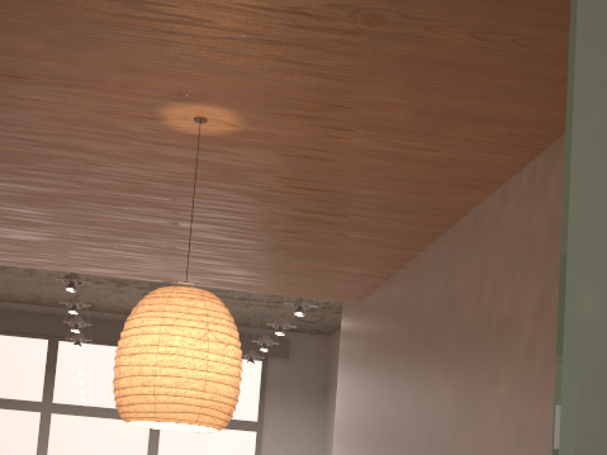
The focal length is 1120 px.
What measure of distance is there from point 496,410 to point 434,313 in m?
0.99

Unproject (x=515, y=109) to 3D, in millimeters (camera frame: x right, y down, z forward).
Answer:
(650, -356, 3538)

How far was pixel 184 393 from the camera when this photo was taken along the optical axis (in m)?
3.37

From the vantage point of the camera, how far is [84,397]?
33.9 feet

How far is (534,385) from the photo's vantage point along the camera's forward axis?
364cm

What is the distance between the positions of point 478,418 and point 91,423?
22.3 feet

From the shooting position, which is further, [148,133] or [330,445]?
[330,445]

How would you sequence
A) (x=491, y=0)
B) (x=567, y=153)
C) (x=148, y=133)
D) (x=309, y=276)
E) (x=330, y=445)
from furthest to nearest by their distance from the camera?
(x=330, y=445), (x=309, y=276), (x=148, y=133), (x=491, y=0), (x=567, y=153)

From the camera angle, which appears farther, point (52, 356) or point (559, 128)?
point (52, 356)

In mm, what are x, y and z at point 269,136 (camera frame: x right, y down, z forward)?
(-118, -308, 3912)

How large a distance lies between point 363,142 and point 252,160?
0.47m

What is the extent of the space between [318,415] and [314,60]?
7.76 meters

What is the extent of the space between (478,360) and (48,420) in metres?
6.84

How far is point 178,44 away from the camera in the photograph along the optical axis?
3253 mm

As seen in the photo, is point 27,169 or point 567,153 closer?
point 567,153

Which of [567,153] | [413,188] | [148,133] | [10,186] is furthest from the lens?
[10,186]

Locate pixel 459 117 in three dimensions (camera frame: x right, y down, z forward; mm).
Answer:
(492, -342, 3629)

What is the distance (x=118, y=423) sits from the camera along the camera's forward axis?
10336 mm

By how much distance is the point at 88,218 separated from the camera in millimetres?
5098

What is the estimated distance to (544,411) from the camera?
3527 millimetres

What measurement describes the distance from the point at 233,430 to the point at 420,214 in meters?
6.27

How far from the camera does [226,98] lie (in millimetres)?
3610

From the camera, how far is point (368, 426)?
230 inches
